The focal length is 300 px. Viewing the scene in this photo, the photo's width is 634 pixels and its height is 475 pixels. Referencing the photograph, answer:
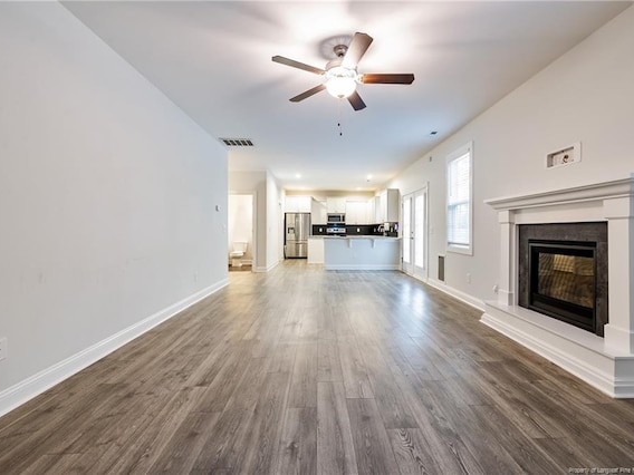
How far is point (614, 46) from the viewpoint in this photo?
2110mm

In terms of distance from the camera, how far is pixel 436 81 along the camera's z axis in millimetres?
3106

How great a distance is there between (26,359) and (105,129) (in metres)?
1.84

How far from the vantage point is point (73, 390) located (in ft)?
6.71

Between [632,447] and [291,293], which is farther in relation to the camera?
[291,293]

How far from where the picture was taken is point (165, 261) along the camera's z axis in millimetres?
3669

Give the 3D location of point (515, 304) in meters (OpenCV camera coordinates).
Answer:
(2.20, 0.75, 3.17)

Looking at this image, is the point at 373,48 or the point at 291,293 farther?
the point at 291,293

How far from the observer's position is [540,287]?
2.92 m

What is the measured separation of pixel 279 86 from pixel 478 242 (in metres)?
3.25

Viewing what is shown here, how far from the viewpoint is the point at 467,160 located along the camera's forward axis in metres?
4.43

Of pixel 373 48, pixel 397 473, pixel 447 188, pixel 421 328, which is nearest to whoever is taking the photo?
pixel 397 473

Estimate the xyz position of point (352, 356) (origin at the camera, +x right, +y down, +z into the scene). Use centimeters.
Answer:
(31, 101, 250)

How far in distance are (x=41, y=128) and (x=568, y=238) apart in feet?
13.6

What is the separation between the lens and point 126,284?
295 centimetres

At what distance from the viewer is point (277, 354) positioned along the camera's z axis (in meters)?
2.57

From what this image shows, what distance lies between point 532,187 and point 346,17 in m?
2.44

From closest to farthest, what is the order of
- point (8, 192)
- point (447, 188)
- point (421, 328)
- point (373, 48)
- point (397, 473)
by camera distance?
point (397, 473) → point (8, 192) → point (373, 48) → point (421, 328) → point (447, 188)

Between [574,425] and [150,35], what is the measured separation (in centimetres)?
397

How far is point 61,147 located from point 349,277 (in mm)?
5613

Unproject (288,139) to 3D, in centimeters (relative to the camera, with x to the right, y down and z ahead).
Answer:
(-48, -169, 518)

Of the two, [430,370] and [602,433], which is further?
[430,370]

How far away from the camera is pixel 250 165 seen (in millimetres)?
7158
